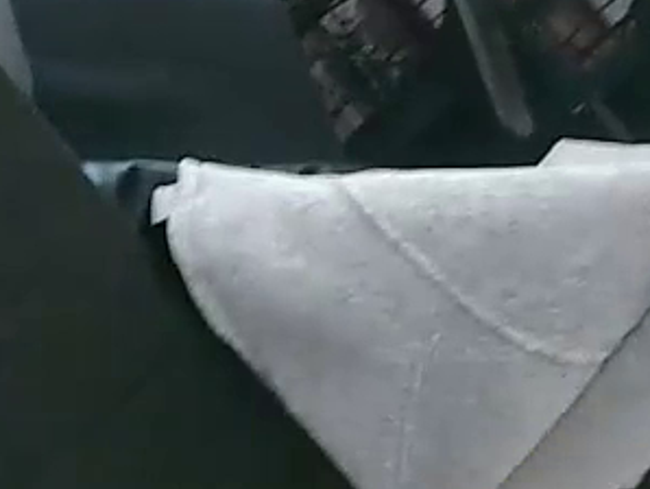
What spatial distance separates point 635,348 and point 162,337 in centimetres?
19.6

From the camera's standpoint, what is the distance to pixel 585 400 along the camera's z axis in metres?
0.418

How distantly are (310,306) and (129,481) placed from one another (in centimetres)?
10.3

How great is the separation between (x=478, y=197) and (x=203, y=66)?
0.437 metres

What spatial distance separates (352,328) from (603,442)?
12.1 centimetres

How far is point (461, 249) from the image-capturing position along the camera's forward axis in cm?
38.7

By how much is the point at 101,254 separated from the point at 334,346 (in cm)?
10.8

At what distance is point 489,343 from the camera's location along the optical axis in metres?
0.400

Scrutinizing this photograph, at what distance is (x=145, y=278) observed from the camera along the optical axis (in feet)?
1.422

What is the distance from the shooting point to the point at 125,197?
17.67 inches

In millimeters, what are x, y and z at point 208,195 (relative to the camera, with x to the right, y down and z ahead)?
(-51, -22, 434)

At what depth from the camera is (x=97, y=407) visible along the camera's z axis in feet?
1.300

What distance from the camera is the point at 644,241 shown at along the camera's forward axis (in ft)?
1.182

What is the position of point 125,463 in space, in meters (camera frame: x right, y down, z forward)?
(-0.080, 0.088, 0.395)

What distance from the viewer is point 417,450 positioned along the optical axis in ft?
1.445

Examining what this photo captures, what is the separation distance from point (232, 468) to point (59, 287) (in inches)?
4.24

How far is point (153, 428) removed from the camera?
0.409 meters

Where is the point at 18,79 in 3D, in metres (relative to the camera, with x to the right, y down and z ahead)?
(-0.142, -0.076, 0.456)
